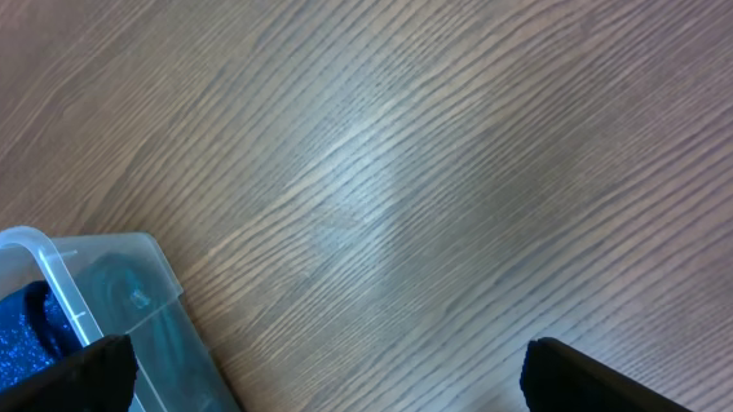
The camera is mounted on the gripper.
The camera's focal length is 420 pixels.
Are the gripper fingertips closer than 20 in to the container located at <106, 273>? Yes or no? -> Yes.
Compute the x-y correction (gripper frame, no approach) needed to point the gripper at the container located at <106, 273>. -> Left: 7.2 in / down: 4.8 in.
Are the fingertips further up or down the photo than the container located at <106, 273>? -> Down.
